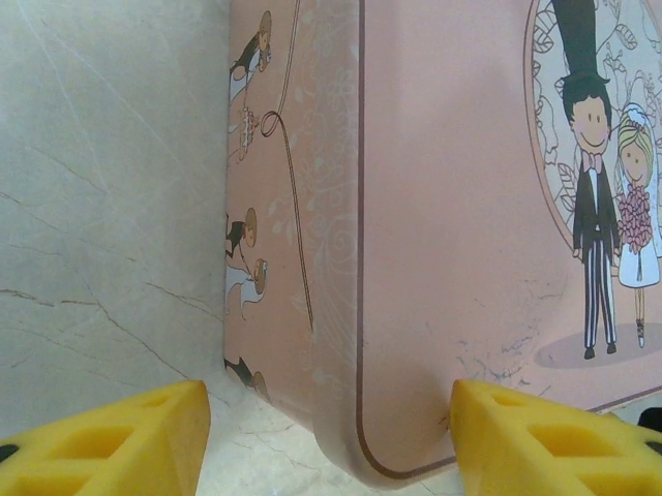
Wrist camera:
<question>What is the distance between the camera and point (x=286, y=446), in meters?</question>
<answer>0.163 meters</answer>
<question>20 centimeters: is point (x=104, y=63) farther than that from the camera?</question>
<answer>no</answer>
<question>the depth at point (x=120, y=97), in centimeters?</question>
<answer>13.7 centimeters</answer>
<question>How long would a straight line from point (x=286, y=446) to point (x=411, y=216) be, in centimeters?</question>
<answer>11.8 centimeters</answer>
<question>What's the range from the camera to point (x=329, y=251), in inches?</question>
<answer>3.4 inches</answer>
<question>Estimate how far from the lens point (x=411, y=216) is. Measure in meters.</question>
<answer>0.093 meters</answer>
